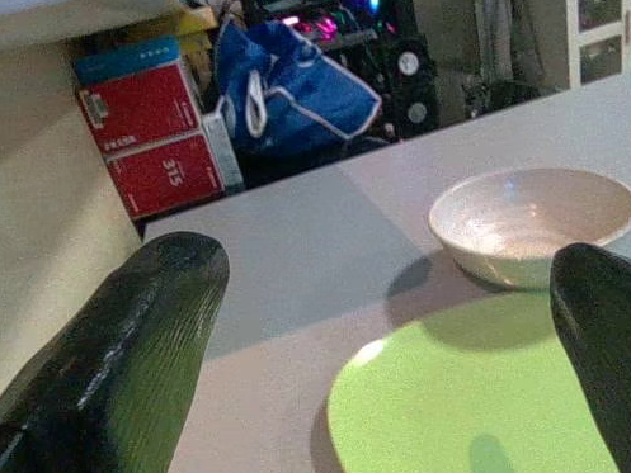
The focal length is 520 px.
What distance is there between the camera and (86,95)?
2.486 ft

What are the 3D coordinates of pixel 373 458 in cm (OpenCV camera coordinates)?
(3.4, 12.7, 30.0)

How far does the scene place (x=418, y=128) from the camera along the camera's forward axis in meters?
1.136

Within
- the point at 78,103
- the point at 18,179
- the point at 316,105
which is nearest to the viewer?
the point at 18,179

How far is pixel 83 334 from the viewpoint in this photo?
68 mm

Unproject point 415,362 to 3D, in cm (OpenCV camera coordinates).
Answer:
(7.0, 8.7, 36.1)

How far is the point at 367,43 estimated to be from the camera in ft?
3.583

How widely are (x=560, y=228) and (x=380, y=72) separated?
29.36 inches

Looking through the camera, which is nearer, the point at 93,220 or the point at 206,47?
the point at 93,220

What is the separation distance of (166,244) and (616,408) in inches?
3.03

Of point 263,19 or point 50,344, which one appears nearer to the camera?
point 50,344

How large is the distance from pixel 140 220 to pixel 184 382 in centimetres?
78.4

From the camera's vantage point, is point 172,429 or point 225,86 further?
point 225,86

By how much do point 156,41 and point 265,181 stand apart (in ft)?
0.894

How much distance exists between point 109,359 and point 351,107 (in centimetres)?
87.7

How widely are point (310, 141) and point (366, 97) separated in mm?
131

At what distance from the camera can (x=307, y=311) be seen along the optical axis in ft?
1.519

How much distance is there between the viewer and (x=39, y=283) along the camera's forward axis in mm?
457

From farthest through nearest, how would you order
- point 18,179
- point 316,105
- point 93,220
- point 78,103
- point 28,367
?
1. point 316,105
2. point 78,103
3. point 93,220
4. point 18,179
5. point 28,367

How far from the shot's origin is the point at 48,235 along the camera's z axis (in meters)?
0.508

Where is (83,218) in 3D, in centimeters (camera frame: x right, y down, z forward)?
(-26.8, -2.1, 61.6)

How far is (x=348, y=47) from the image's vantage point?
1.095m

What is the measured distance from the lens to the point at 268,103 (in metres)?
0.857
